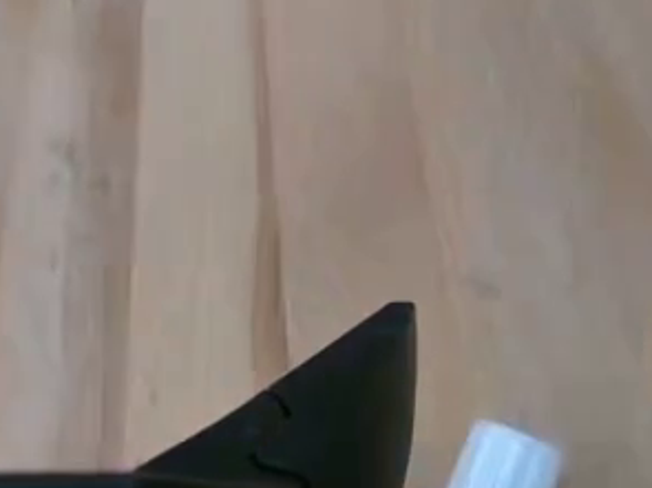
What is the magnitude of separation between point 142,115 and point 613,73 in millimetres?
157

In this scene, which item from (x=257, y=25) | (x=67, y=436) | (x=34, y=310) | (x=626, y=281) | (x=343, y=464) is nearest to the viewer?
(x=343, y=464)

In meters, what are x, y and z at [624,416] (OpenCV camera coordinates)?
(0.072, 0.042, 0.165)

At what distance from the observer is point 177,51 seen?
267 millimetres

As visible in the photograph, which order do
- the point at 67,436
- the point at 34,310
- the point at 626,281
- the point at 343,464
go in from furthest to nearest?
the point at 34,310 → the point at 67,436 → the point at 626,281 → the point at 343,464

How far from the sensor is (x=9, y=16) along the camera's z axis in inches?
11.96

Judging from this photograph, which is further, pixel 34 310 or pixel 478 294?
pixel 34 310

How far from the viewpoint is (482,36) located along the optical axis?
22.7cm

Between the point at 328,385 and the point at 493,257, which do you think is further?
the point at 493,257

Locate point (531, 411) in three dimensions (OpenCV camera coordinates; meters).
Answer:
(0.051, 0.042, 0.173)

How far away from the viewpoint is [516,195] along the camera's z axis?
7.83 inches

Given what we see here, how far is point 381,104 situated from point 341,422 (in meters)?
0.171

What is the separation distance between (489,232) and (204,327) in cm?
8.5

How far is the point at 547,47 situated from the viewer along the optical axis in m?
0.217

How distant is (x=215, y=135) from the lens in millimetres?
244

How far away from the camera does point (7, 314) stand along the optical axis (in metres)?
0.238

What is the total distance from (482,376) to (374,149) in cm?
7.9

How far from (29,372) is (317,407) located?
6.89 inches

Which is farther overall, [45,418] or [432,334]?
[45,418]

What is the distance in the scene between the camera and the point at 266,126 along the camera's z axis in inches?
9.40

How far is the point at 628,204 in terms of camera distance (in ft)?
0.612

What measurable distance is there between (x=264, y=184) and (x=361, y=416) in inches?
6.32

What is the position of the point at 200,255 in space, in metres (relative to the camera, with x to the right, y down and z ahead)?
(-0.036, 0.003, 0.225)
